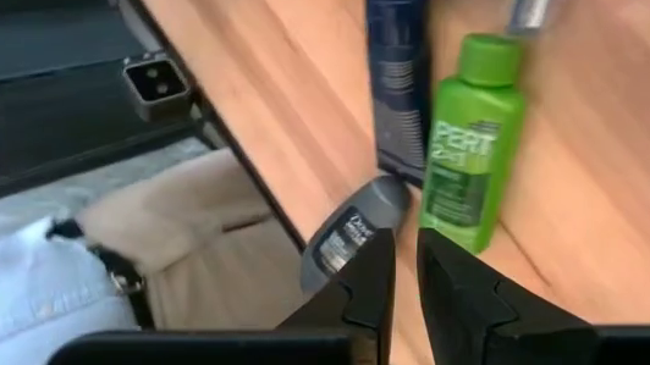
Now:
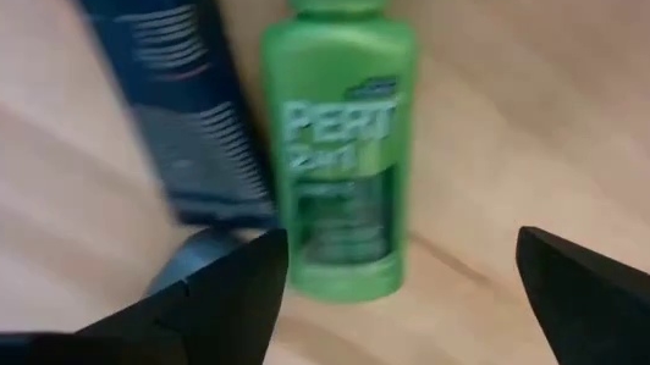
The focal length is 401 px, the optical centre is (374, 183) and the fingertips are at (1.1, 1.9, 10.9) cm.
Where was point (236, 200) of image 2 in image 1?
[407, 164]
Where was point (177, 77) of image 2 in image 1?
[396, 93]
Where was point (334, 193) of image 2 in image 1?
[449, 176]
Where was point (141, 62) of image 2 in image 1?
[382, 83]
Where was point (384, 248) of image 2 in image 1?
[473, 221]
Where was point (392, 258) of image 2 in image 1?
[477, 230]
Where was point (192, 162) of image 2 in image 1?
[391, 136]
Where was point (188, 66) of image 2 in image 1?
[404, 87]
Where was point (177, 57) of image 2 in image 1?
[400, 82]
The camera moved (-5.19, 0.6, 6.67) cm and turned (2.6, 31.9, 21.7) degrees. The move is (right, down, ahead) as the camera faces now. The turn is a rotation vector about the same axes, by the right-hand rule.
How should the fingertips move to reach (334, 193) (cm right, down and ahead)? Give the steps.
Same point in image 1: (449, 176)
Lens distortion: small
Without the rotation = (449, 176) rotated by (-2.6, -31.9, -21.7) degrees = (218, 210)
Shift in x = 218 - 334 = -116 px
Pixels from centre = 218 - 374 = -156 px
Depth = (focal length × move right - pixels from centre × move ahead) / shift = (401 × (-5.19) - (-156) × 6.67) / (-116) = (-2081.19 - (-1040.52)) / (-116) = -1040.67 / (-116) = 9.0 cm
Right of the camera = (x - centre x) × depth / focal length = (334 - 374) × 9.0 / 401 = -0.9 cm
Down from the camera = (y - centre y) × depth / focal length = (193 - 183) × 9.0 / 401 = 0.2 cm
Offset = (right, down, depth) - fingertips = (-0.9, 0.2, 9.0) - (1.1, 1.9, 10.9) = (-2.0, -1.7, -1.9) cm
Would the fingertips close on that exact spot? no
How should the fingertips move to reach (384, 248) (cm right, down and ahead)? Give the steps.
Same point in image 1: (473, 221)
Lens distortion: small
Without the rotation = (473, 221) rotated by (-2.6, -31.9, -21.7) degrees = (260, 243)
Shift in x = 260 - 384 = -124 px
Pixels from centre = 260 - 374 = -114 px
Depth = (focal length × move right - pixels from centre × move ahead) / shift = (401 × (-5.19) - (-114) × 6.67) / (-124) = (-2081.19 - (-760.38)) / (-124) = -1320.81 / (-124) = 10.7 cm
Right of the camera = (x - centre x) × depth / focal length = (384 - 374) × 10.7 / 401 = 0.3 cm
Down from the camera = (y - centre y) × depth / focal length = (248 - 183) × 10.7 / 401 = 1.7 cm
Offset = (right, down, depth) - fingertips = (0.3, 1.7, 10.7) - (1.1, 1.9, 10.9) = (-0.8, -0.2, -0.2) cm
Would the fingertips close on that exact spot? yes
